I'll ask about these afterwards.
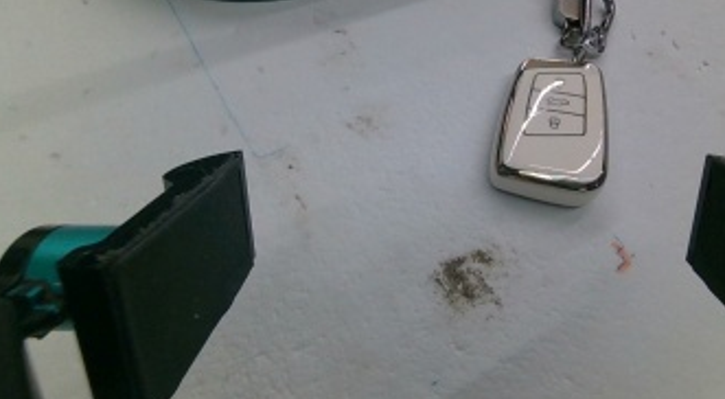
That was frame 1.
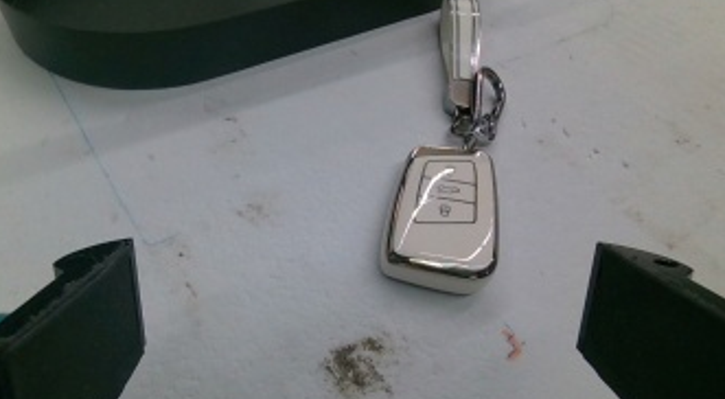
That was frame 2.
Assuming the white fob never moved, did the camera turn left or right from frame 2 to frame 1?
left
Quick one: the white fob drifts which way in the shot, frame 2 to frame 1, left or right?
right
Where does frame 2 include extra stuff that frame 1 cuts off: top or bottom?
top
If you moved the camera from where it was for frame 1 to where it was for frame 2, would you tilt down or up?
up
